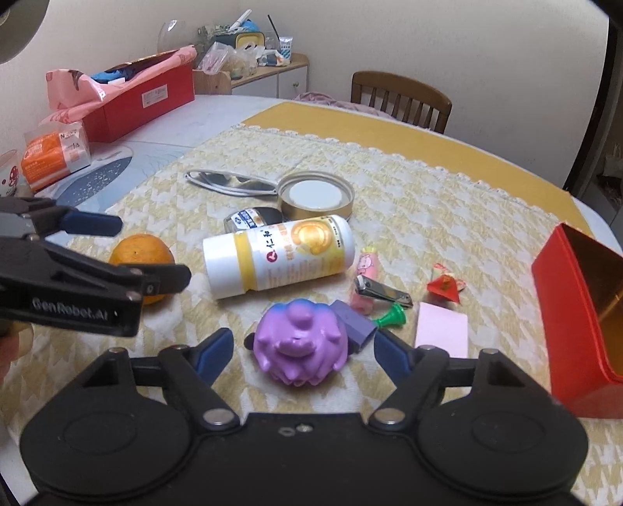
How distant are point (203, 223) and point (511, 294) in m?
0.315

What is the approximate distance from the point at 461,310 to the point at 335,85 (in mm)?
1214

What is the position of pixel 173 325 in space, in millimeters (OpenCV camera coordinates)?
(-97, 44, 196)

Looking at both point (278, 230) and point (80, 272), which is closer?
point (80, 272)

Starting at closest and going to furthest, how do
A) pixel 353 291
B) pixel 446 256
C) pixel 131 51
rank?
pixel 353 291 → pixel 446 256 → pixel 131 51

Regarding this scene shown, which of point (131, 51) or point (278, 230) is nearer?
point (278, 230)

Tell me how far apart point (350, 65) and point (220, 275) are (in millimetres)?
1217

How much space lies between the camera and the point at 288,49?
91.0cm

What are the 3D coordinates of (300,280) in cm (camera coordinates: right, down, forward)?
(-0.3, 1.0, 21.3)

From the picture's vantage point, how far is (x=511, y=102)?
2.706 ft

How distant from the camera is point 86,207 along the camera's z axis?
0.305 m

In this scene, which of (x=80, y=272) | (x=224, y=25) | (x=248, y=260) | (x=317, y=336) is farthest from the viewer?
(x=224, y=25)

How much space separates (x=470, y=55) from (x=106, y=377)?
1.328 m

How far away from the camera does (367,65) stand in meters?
0.987

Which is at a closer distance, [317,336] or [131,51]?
[317,336]

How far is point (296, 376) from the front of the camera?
14.3 centimetres

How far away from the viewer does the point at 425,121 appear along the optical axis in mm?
955

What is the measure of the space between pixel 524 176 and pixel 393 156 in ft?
0.966

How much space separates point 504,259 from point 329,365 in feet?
0.798

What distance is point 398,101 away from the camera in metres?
1.004

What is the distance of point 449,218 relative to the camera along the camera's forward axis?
30.5 cm

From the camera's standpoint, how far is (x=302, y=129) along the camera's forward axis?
46.3 centimetres

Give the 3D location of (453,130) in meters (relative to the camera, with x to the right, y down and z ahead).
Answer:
(0.636, -0.583, 1.029)
